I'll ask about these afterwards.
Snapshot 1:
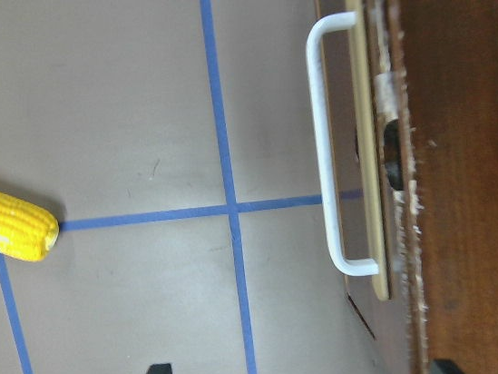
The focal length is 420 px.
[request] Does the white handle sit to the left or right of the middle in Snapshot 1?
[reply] Right
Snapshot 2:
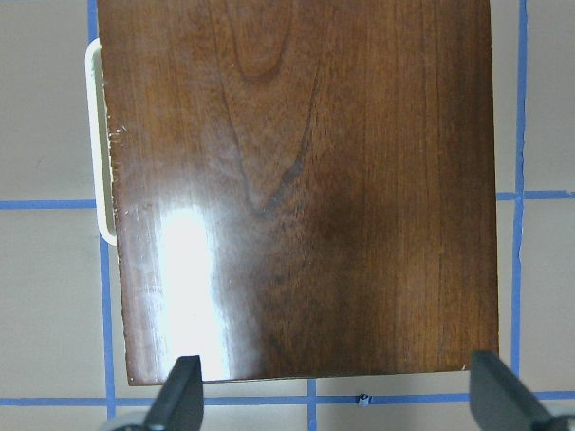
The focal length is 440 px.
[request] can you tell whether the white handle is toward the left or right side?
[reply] Left
